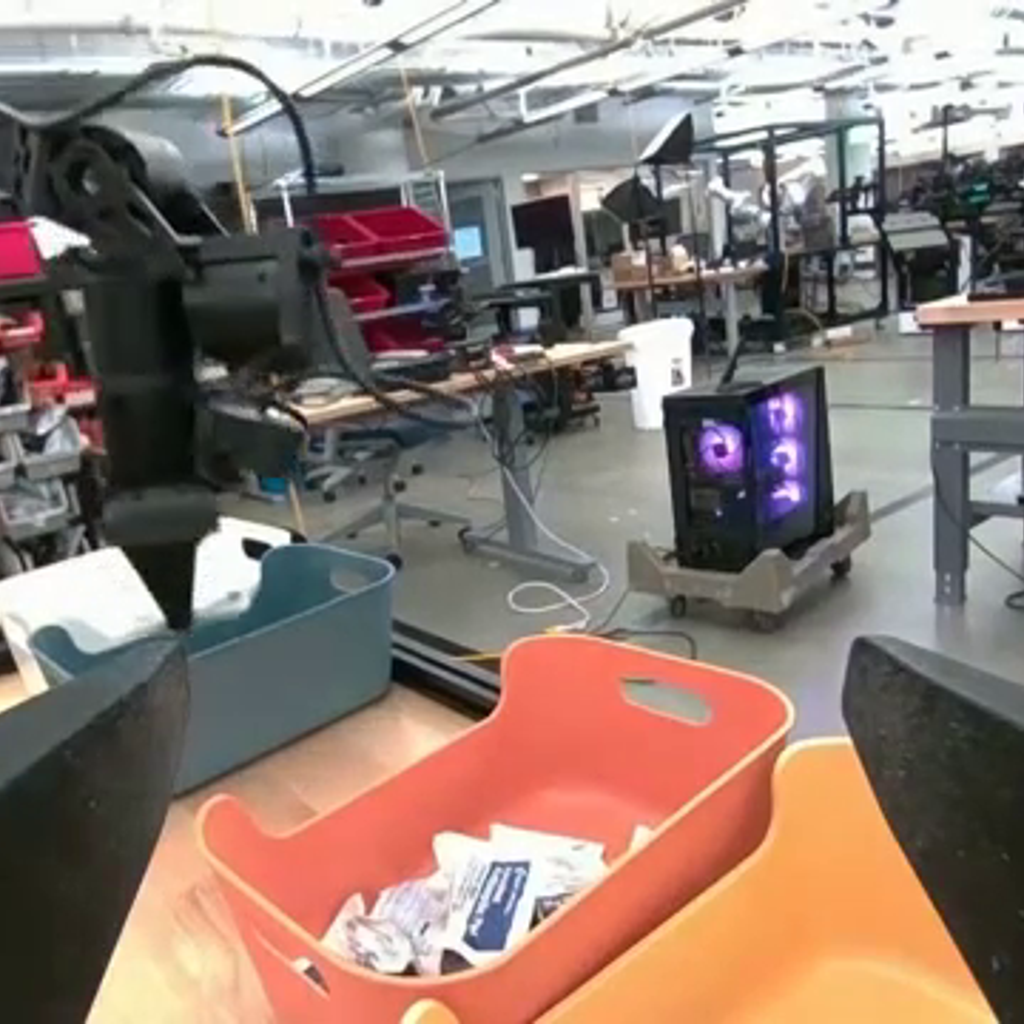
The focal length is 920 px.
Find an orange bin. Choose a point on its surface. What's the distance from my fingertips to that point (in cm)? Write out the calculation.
Where the fingertips would meet: pixel (513, 673), depth ~ 10.9 cm
Orange bin: pixel (581, 766), depth ~ 44.0 cm
Forward = object depth - fingertip depth = 44.0 - 10.9 = 33.1 cm
Right of the fingertips ~ 6.5 cm
Down from the fingertips ~ 10.1 cm
Total distance = sqrt(forward**2 + right**2 + down**2) = sqrt(33.1**2 + 6.5**2 + 10.1**2) = 35.2 cm
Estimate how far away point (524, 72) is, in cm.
489.6
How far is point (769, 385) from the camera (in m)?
2.279
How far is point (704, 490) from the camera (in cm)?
238.1
